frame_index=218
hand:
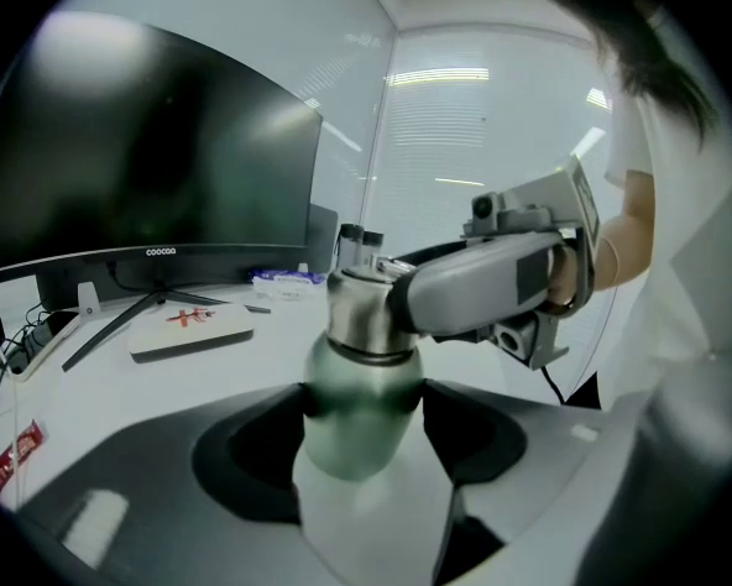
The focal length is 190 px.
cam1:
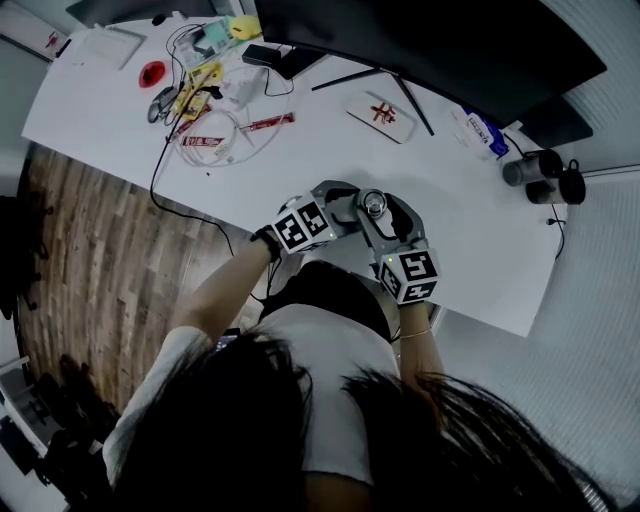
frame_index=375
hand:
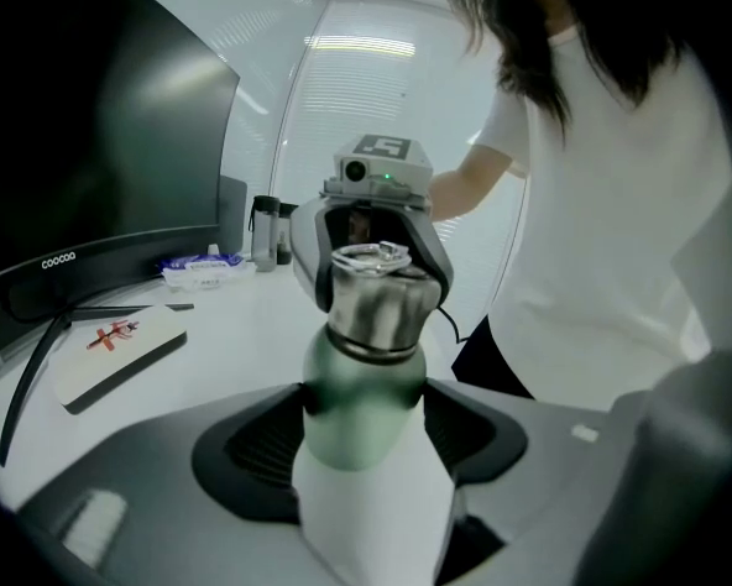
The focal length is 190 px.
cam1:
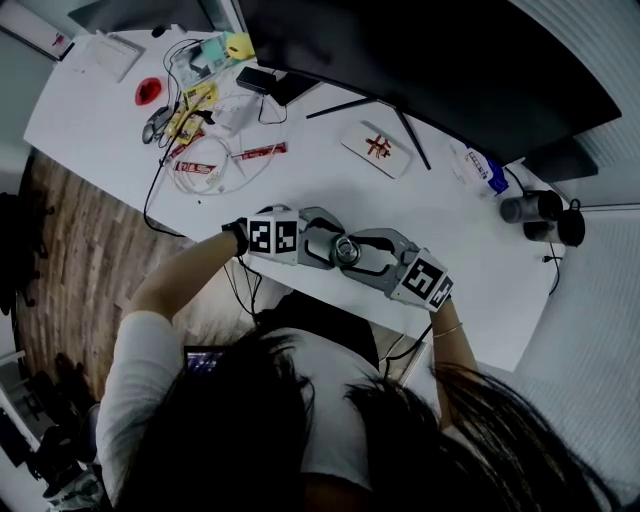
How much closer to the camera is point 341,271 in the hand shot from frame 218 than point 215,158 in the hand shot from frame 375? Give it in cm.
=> 18.8
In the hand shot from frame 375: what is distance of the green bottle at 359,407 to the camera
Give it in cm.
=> 8.8
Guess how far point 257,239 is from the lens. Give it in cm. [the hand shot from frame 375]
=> 44.0
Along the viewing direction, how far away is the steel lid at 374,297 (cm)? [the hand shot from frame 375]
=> 8.0
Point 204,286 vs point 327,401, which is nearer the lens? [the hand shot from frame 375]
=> point 327,401
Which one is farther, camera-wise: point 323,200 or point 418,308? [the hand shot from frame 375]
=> point 323,200
